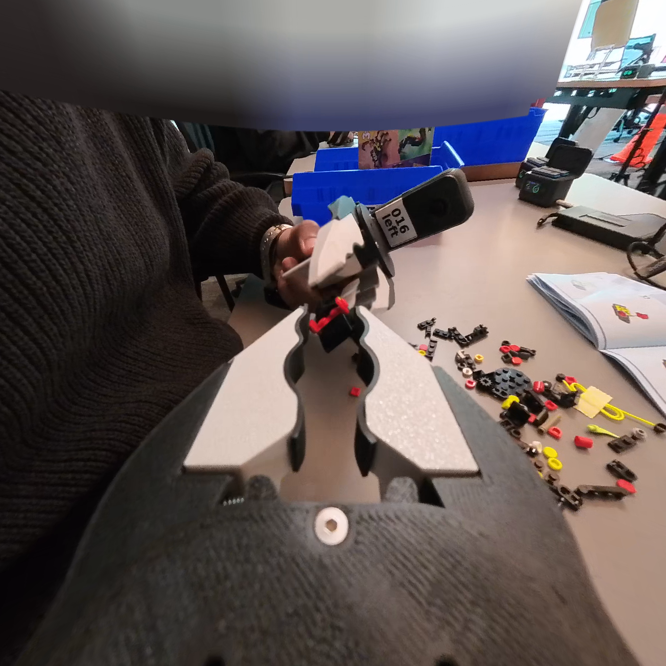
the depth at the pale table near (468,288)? Roughly 0.369 meters
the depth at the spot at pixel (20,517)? Roughly 0.129 meters
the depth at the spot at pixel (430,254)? Roughly 0.447 meters
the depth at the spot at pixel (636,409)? Roughly 0.226 meters
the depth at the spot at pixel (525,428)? Roughly 0.222 meters
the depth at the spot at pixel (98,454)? Roughly 0.158 meters
